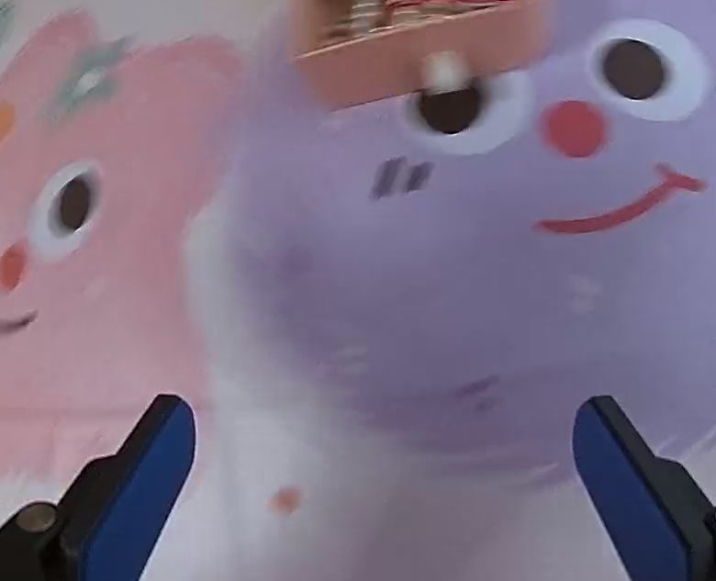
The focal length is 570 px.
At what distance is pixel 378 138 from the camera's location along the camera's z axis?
282mm

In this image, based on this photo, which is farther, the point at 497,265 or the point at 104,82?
the point at 104,82

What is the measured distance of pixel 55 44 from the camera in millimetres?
396

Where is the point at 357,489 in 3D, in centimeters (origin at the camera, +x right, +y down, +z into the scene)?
(-0.1, 9.0, 24.2)

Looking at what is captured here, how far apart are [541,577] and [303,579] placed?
0.11 meters

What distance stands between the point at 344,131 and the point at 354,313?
9.8 cm

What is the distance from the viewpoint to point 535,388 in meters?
0.23

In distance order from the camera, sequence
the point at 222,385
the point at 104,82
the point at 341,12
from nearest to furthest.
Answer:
the point at 222,385 < the point at 341,12 < the point at 104,82

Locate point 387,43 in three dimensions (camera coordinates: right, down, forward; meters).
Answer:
(0.013, -0.115, 0.244)

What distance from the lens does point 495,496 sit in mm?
225

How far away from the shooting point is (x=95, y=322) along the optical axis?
1.003 feet

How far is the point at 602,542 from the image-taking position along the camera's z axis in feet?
0.68

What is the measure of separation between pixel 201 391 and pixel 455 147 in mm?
177

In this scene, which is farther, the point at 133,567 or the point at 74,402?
the point at 74,402

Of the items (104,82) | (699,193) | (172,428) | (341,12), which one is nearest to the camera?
(172,428)

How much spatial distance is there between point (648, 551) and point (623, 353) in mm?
163

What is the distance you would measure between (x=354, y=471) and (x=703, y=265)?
184 mm

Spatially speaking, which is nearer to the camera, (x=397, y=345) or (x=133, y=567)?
(x=133, y=567)

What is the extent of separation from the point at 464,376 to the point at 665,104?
0.556 ft

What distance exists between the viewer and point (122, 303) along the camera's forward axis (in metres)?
0.30

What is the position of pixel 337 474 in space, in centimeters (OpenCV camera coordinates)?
(-1.0, 8.4, 24.7)

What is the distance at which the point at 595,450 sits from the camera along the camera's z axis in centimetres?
10.0

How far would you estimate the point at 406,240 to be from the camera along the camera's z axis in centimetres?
26.4
